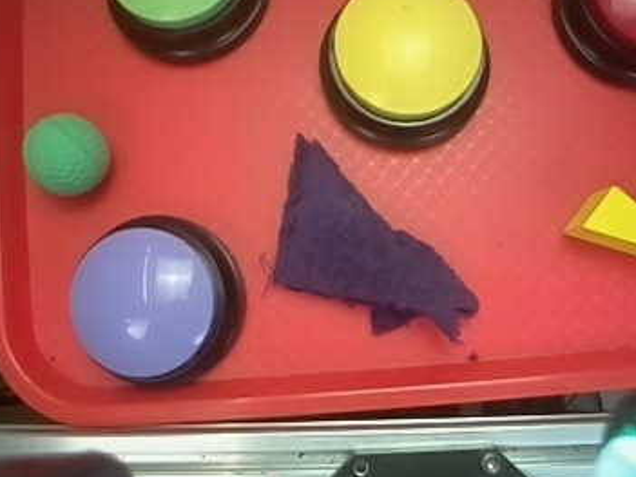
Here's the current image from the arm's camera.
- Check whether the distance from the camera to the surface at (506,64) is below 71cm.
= yes
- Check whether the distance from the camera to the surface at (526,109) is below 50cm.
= yes
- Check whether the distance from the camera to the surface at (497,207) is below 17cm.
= no
